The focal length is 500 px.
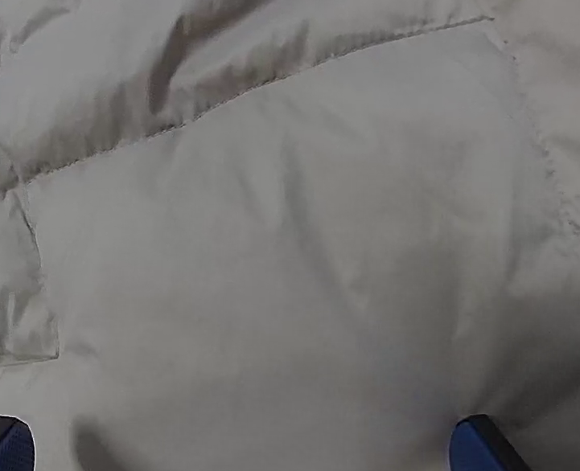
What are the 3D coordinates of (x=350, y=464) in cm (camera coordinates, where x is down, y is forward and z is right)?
(5.6, 11.3, 1.6)

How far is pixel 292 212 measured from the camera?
0.372 ft

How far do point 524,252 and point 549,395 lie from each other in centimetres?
3.4

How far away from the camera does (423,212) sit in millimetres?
104

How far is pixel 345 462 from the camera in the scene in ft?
0.37

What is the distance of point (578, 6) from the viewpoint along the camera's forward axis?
0.308 feet

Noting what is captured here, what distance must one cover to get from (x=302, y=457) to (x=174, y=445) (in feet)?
0.12

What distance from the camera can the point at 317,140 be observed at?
0.11 meters

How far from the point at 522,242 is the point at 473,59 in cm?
4.3

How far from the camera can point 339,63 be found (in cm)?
11.4

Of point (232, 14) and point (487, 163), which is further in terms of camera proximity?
point (232, 14)

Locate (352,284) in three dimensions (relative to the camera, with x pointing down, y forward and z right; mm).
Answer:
(11, 110, 14)

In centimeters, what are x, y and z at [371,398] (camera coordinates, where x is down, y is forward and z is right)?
(3.8, 11.1, 1.9)

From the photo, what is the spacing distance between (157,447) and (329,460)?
0.163 feet

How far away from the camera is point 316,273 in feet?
0.37

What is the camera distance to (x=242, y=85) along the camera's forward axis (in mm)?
122

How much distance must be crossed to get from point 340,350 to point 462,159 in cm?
5.1

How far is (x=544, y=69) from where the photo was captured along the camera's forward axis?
99 millimetres

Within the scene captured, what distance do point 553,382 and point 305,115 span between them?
8.4 cm
